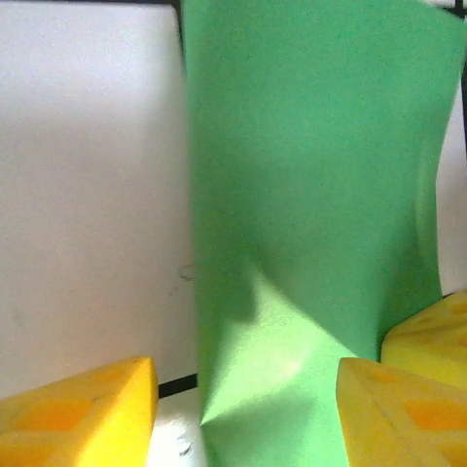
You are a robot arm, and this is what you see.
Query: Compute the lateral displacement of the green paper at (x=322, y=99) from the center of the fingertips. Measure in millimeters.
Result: Roughly 23 millimeters right.
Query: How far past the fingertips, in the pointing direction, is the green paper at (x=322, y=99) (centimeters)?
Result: 5.3 centimeters.
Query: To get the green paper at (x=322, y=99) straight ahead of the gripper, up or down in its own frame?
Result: You'd move up.
